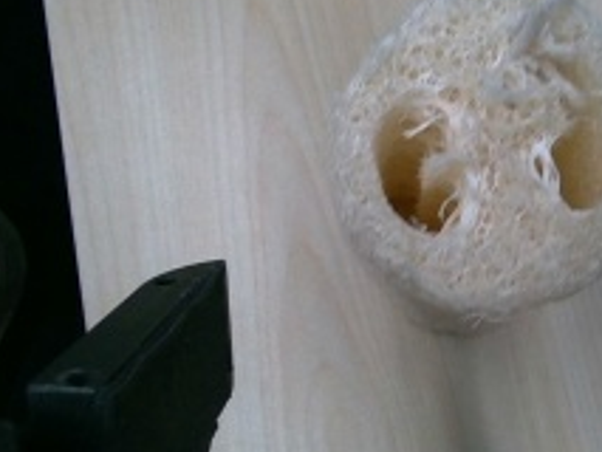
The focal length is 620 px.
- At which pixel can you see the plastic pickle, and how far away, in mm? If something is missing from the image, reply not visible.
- not visible
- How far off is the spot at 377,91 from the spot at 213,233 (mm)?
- 107 mm
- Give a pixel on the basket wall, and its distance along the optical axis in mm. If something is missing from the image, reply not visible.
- not visible
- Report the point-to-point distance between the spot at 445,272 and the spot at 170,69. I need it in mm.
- 142 mm
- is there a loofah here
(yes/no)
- Yes
